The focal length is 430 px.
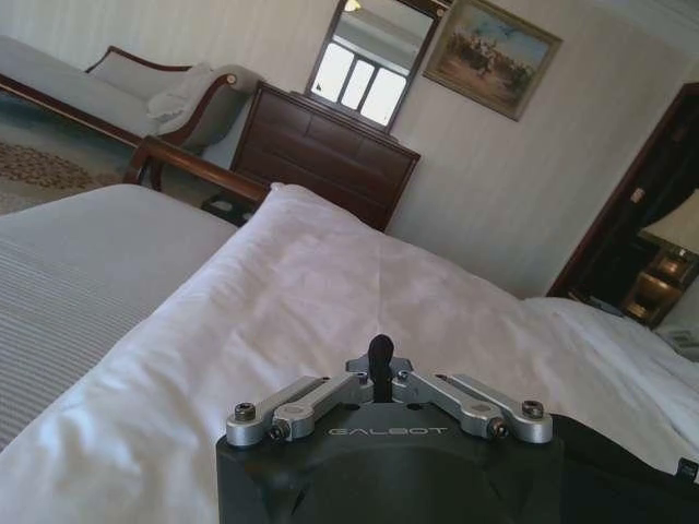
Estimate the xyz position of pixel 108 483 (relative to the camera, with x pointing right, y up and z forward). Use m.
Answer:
(-0.183, -0.162, 0.322)

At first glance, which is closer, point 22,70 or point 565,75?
point 22,70

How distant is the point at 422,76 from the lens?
3154 mm

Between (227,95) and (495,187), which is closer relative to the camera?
(227,95)

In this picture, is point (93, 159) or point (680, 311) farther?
point (93, 159)

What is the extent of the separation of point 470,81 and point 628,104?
1.196 meters

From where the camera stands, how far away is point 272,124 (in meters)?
2.831

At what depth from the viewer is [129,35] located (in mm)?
3112

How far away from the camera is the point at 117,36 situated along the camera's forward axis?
311.6 centimetres

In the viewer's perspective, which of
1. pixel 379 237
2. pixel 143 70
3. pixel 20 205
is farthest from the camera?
pixel 143 70

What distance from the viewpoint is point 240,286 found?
70.6 cm

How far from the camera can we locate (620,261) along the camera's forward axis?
3.284 metres

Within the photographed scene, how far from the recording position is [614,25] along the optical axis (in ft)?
9.879

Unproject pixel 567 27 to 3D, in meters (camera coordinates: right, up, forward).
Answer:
(1.530, 1.702, 3.025)

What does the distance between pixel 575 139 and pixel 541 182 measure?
39.4 cm

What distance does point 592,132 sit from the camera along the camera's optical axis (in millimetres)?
3247

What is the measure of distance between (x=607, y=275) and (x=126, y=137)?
11.746ft

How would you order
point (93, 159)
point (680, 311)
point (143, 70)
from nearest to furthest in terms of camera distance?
point (680, 311), point (93, 159), point (143, 70)

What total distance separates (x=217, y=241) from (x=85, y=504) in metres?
1.021

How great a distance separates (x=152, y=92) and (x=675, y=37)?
3.731 meters

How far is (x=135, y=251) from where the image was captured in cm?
100.5

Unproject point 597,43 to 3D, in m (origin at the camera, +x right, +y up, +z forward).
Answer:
(1.761, 1.607, 3.050)

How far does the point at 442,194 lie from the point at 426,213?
194mm
